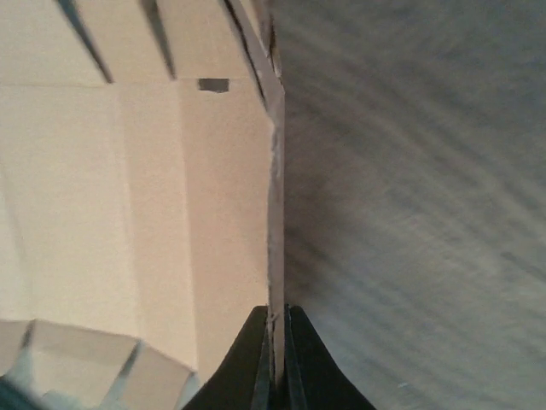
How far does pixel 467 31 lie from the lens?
16.9cm

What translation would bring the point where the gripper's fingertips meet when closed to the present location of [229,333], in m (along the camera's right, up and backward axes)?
(-0.027, -0.042, -0.101)

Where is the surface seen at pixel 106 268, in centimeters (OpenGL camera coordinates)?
(-10.2, -3.9, -20.5)

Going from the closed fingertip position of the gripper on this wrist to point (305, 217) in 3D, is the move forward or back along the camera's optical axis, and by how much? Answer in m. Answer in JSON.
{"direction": "forward", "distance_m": 0.106}

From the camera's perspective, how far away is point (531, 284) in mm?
184

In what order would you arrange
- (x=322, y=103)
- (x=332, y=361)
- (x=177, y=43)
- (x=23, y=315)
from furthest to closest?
(x=23, y=315)
(x=322, y=103)
(x=177, y=43)
(x=332, y=361)

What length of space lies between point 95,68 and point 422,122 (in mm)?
179

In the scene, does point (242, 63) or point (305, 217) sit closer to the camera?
point (242, 63)

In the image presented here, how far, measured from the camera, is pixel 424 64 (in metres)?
0.176

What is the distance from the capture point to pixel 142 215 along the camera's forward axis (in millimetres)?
192

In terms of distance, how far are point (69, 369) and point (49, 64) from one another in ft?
0.614

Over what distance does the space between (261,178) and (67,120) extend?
115 millimetres

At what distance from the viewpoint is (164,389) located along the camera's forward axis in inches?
8.06

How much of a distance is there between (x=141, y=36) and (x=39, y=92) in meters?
0.073

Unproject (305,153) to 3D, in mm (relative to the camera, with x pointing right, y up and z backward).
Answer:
(20, 30, -195)

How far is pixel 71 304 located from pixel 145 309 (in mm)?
55

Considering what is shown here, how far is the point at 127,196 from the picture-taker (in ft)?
0.627

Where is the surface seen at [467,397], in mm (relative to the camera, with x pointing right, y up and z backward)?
(120, -118, -202)

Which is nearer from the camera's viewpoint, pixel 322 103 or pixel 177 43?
pixel 177 43

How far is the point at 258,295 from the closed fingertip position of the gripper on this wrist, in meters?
0.099

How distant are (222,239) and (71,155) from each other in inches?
3.95

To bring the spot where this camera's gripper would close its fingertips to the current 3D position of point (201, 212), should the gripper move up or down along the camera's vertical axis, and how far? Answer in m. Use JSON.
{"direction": "up", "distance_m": 0.030}

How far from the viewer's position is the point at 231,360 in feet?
0.212

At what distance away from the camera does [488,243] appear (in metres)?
0.185

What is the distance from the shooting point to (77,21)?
0.549 ft

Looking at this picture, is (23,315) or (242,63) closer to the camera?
(242,63)

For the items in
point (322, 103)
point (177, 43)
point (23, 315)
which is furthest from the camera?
point (23, 315)
